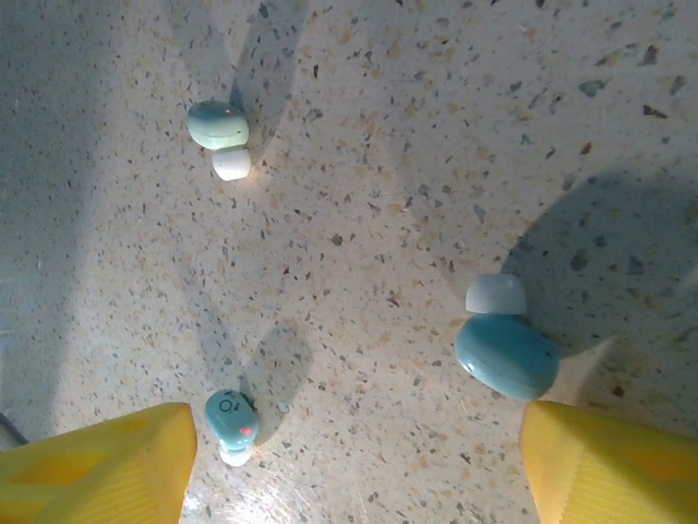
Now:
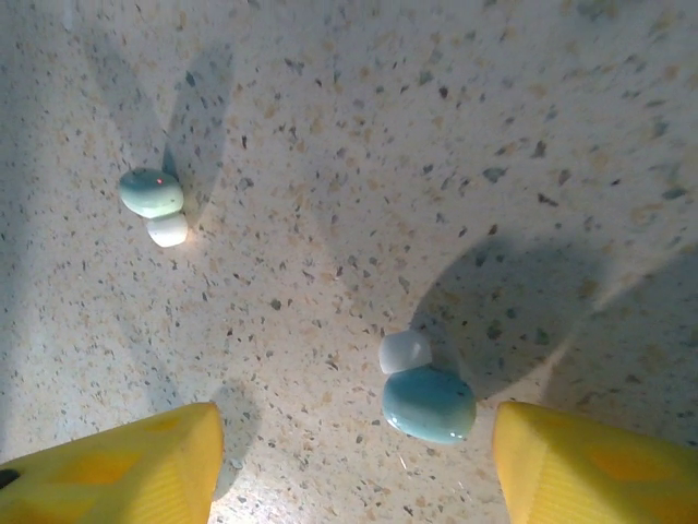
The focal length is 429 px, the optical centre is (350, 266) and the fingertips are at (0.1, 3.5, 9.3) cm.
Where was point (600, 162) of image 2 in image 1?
out of view
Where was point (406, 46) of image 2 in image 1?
out of view
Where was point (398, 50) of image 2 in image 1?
out of view
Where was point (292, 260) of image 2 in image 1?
[358, 192]
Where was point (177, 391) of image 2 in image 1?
[227, 333]
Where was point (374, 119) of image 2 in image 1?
[458, 37]
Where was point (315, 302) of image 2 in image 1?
[380, 236]
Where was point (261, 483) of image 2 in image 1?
[307, 427]
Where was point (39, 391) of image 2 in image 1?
[93, 334]
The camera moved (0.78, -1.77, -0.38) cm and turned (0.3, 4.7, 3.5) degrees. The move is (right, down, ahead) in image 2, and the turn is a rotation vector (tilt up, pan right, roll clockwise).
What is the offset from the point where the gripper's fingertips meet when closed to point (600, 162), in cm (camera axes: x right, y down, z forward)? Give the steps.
In image 1: out of view, so can't triangulate
Depth by eye ≈ 8.0 cm
Right of the camera = (x - centre x) * depth / focal length = (600 - 350) * 8.0 / 429 = 4.7 cm
Down from the camera = (y - centre y) * depth / focal length = (162 - 266) * 8.0 / 429 = -1.9 cm
Offset = (right, down, depth) - fingertips = (4.7, -1.9, 8.0) - (0.1, 3.5, 9.3) = (4.6, -5.4, -1.3) cm
If I closed now, would that point be between the fingertips? no
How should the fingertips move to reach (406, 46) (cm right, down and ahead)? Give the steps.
In image 1: out of view, so can't triangulate
Depth by eye ≈ 9.6 cm
Right of the camera = (x - centre x) * depth / focal length = (406 - 350) * 9.6 / 429 = 1.3 cm
Down from the camera = (y - centre y) * depth / focal length = (46 - 266) * 9.6 / 429 = -4.9 cm
Offset = (right, down, depth) - fingertips = (1.3, -4.9, 9.6) - (0.1, 3.5, 9.3) = (1.2, -8.4, 0.3) cm
If I closed now, would that point be between the fingertips? no
